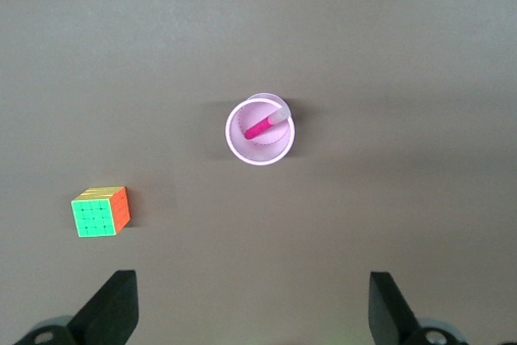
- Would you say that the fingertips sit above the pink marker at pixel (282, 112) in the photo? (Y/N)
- N
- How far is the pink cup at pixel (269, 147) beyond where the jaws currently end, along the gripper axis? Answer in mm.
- 425 mm
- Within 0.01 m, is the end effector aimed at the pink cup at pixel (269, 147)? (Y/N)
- N
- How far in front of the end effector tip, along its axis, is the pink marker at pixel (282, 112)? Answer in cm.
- 34.1 cm
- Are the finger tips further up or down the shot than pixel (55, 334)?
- up
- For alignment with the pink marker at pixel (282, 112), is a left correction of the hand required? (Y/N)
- N
